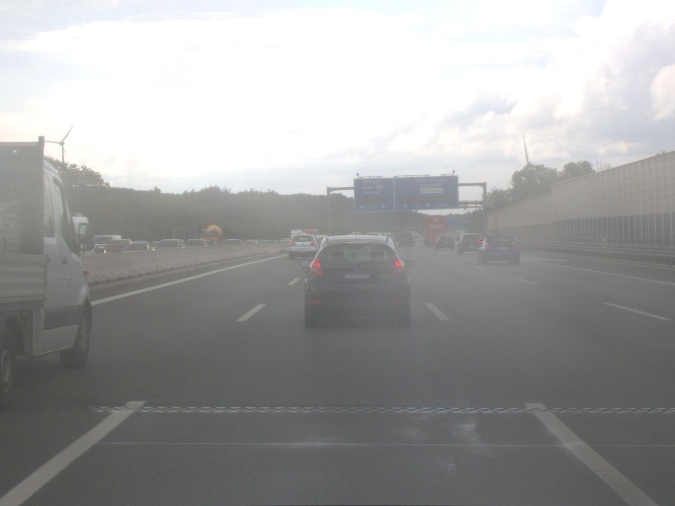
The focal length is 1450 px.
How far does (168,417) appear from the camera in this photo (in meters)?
11.9

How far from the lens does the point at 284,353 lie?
17.9 meters

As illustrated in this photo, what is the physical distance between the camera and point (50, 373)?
14092 mm

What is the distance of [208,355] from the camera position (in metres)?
17.7

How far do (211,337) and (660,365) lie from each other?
6889mm

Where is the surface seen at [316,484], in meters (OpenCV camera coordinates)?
(-0.13, 1.38, 8.68)

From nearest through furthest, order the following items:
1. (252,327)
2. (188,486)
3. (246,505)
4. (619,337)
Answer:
(246,505) < (188,486) < (619,337) < (252,327)

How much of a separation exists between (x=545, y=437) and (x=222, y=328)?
40.3ft

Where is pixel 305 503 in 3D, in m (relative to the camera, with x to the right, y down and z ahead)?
(-0.18, 1.40, 8.11)

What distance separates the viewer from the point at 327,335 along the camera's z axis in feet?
68.2

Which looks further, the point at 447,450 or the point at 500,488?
the point at 447,450

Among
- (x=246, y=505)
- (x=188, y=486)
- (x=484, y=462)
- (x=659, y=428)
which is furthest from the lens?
(x=659, y=428)

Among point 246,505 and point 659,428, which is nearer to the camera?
point 246,505

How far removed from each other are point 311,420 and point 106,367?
5.11 m

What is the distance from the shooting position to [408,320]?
69.3 ft

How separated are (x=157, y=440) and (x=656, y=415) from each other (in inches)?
165

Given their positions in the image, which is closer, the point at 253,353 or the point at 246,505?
the point at 246,505

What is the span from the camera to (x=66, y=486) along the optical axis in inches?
347

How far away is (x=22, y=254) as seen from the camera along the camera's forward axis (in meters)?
12.6

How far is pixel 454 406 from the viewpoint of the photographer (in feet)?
41.6

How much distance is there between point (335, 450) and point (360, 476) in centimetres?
87

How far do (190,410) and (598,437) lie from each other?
3.53m

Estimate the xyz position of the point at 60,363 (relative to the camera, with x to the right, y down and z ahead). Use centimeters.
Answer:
(-270, 107, 1413)
